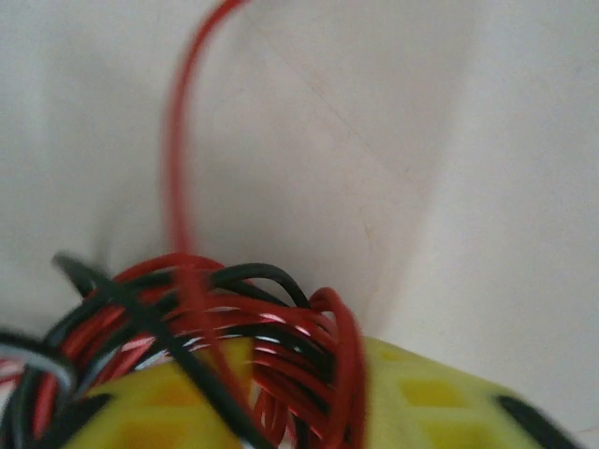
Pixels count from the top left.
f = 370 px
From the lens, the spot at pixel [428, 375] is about 71 millimetres away.
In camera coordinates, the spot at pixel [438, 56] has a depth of 105 millimetres.
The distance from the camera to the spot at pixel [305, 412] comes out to 87 millimetres.
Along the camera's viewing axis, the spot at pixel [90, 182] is 95 millimetres out.
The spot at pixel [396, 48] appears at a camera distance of 103 millimetres.
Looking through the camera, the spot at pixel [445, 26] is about 104 millimetres away.
